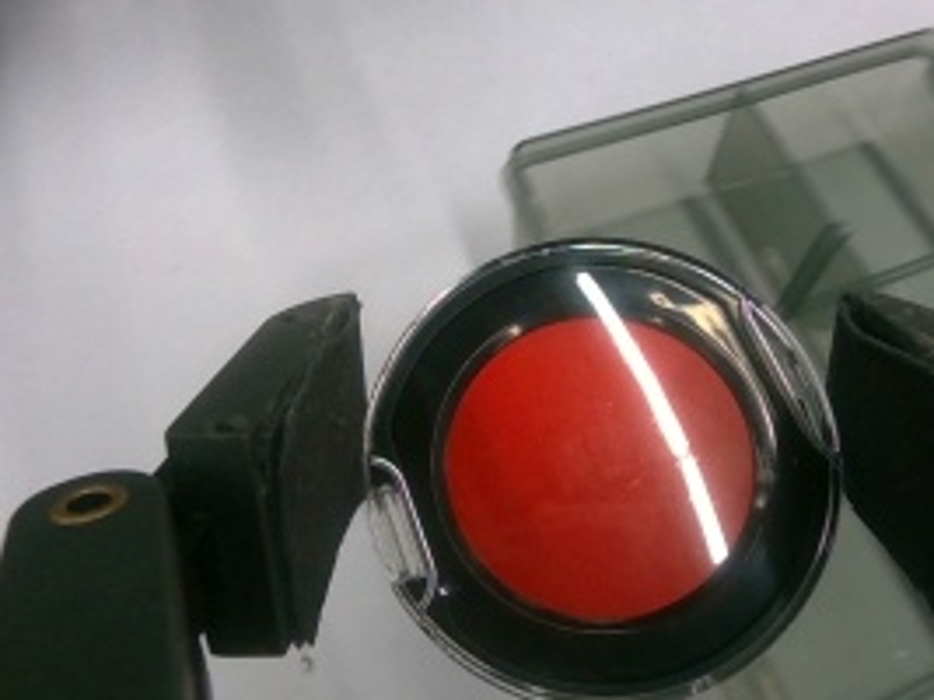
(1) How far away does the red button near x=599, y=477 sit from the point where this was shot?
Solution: 8.5 centimetres
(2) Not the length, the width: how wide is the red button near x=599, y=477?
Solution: 3.4 centimetres
